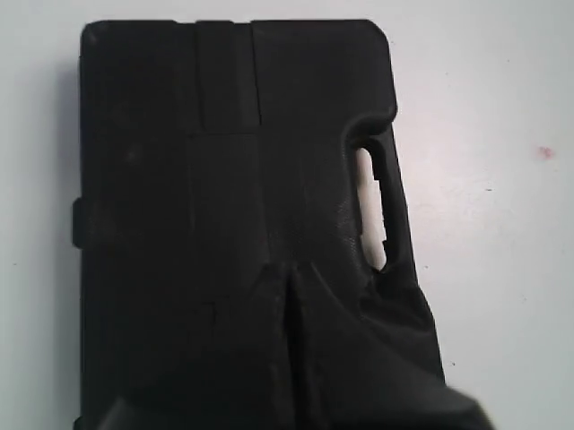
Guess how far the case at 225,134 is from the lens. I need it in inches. 11.2 in
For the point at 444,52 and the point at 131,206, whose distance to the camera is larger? the point at 444,52
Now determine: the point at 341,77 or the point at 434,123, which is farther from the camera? the point at 434,123
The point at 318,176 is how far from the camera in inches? 11.4 in
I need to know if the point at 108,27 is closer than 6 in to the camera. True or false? false
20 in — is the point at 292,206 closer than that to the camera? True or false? true
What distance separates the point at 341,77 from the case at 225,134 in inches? 3.6 in
